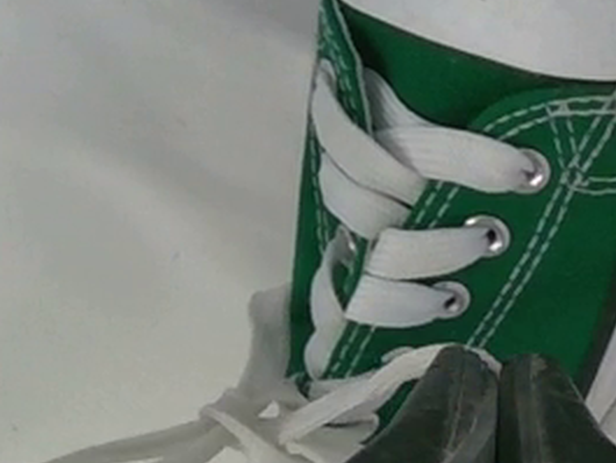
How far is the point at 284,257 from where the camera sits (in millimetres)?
311

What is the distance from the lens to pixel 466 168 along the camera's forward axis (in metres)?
0.190

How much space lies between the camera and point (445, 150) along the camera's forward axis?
19.2 centimetres

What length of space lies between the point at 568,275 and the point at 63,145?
22.4 centimetres

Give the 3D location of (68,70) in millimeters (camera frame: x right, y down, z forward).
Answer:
(-77, -53, 355)

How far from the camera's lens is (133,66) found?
0.329 metres

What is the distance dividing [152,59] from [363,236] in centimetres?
13.7

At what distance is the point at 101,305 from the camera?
0.395 meters

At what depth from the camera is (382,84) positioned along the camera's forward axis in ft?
0.670

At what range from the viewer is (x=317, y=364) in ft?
0.727

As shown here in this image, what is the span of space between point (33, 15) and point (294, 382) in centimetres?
18.6

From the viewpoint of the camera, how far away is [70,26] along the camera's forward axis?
34.4 cm

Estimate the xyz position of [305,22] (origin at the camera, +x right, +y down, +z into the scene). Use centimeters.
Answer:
(0.1, -5.5, 27.0)

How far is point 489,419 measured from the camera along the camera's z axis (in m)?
0.113

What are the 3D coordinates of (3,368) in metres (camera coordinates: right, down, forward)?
(-0.130, 0.060, 0.475)
